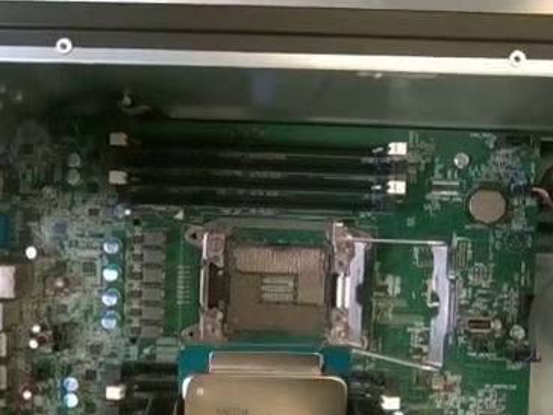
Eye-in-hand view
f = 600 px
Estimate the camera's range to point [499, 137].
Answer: The picture puts point [499, 137] at a depth of 34.8cm.
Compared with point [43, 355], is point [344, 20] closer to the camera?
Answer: yes
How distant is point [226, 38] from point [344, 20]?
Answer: Point [226, 38] lies at a distance from point [344, 20] of about 3.6cm.
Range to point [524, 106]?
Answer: The camera depth at point [524, 106] is 28.3cm.
